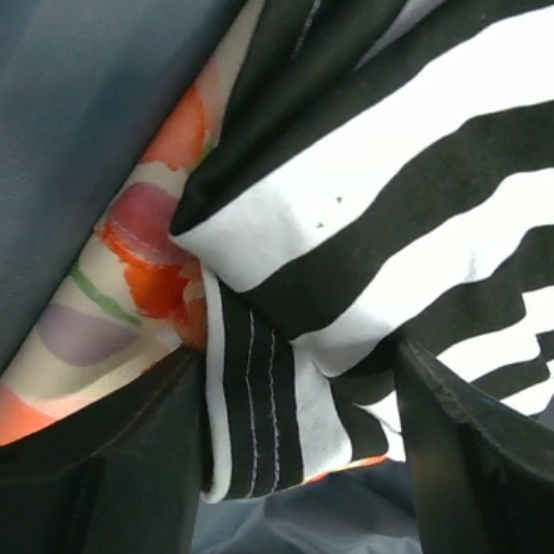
Turn this picture through a half turn: is the striped cloth seen at (481,192) then on the left or right of it?
(A) right
(B) left
Answer: B
To drag the striped cloth seen at (481,192) toward the centre of the photo, which way should it be pulled, left or right?
(A) left
(B) right
Answer: A
Should a rope on the grey cloth seen at (23,54) be pulled leftwards to centre it in the frame?
(A) no
(B) yes
Answer: A
